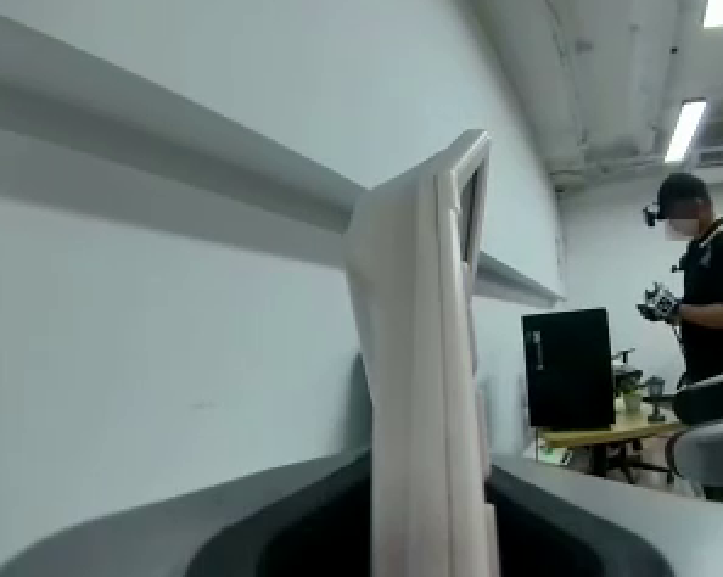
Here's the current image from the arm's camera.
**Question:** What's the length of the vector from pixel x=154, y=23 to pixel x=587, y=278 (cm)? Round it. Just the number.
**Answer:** 528

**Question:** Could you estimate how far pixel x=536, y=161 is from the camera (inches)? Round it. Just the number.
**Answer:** 132

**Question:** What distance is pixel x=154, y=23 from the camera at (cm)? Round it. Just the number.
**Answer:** 40

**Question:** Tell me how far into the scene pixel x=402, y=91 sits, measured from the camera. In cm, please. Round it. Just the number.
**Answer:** 98

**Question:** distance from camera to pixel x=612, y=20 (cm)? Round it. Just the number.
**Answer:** 197

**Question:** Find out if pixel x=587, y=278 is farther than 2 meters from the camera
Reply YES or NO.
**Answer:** YES

